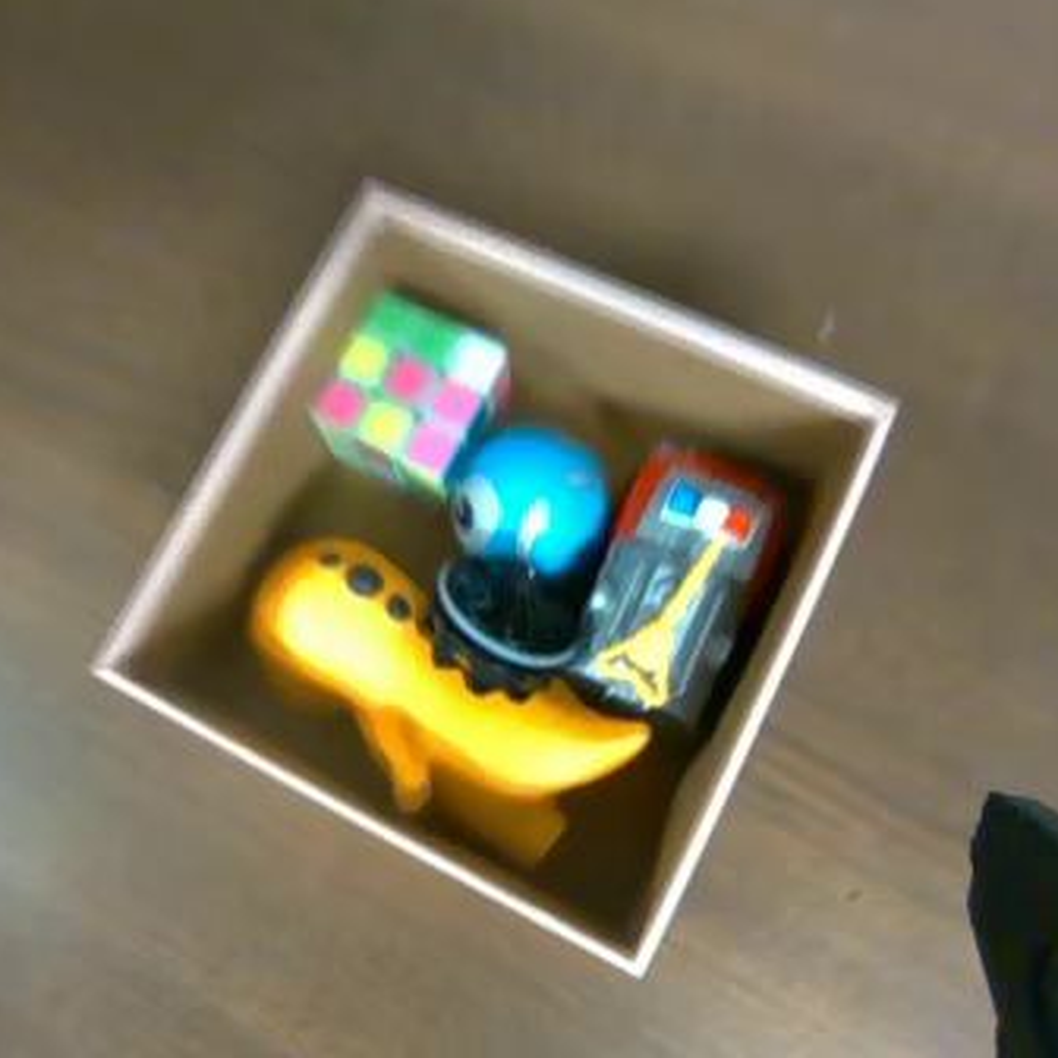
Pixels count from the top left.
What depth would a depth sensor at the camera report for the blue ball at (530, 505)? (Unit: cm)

36.5 cm

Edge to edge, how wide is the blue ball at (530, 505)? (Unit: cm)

5.5 cm

